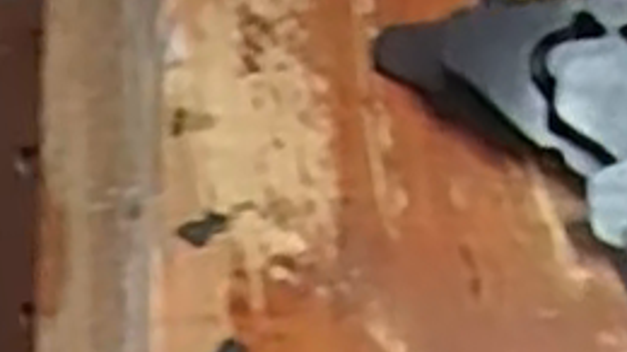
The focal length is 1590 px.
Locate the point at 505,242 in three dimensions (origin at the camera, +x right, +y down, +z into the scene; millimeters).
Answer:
(62, 22, 525)

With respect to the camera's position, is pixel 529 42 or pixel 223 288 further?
pixel 529 42

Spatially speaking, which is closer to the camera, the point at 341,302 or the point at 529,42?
the point at 341,302

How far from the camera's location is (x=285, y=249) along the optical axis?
0.516 metres

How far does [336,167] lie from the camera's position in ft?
1.783

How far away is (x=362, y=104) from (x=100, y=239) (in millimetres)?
124

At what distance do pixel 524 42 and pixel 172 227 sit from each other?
139 millimetres

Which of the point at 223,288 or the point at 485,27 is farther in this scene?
the point at 485,27

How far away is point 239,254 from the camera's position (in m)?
0.513

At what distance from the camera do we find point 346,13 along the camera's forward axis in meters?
0.591

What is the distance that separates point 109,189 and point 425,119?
12.9 cm

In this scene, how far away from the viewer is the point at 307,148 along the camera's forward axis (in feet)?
1.797

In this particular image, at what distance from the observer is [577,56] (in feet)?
1.789

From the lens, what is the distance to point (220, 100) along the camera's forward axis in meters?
0.561

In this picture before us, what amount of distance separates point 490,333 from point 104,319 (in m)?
0.121

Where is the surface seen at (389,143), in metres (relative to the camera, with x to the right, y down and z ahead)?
(0.026, -0.011, 0.553)

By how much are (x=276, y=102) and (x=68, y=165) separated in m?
0.088

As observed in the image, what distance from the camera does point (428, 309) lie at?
505 millimetres

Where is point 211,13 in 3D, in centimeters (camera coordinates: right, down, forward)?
(-3.8, -6.1, 59.0)

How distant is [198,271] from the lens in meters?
0.512

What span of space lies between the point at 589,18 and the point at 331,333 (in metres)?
0.149
